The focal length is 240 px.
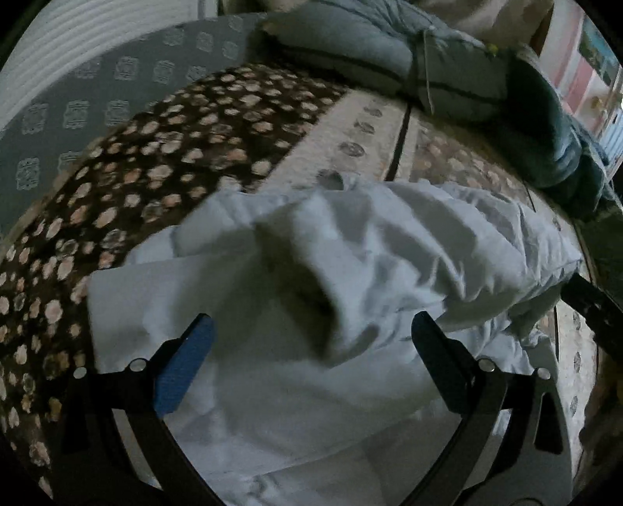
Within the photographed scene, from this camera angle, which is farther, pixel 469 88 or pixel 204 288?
pixel 469 88

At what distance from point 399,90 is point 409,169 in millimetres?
407

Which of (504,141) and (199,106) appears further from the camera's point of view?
(504,141)

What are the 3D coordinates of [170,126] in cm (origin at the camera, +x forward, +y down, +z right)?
(42.5, -27.6, -31.7)

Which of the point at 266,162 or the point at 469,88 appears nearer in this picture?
the point at 266,162

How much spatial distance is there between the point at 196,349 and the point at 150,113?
64.5 cm

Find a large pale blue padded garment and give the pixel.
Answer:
(296,335)

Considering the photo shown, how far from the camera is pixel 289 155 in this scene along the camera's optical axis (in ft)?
1.312

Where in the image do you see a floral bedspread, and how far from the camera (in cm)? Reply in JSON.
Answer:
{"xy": [164, 164], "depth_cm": 36.6}

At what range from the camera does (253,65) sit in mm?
653

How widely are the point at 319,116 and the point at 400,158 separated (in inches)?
7.98

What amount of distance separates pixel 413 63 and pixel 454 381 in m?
0.834

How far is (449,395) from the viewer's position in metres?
0.065

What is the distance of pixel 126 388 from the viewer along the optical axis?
49 millimetres

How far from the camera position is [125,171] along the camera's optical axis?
345 mm

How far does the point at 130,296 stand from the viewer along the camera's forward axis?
7.01 inches

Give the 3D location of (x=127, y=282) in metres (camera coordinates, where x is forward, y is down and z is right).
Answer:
(0.186, 0.033, -0.182)

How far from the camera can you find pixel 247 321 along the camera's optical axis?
0.168m

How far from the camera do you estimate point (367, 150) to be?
1.421 ft
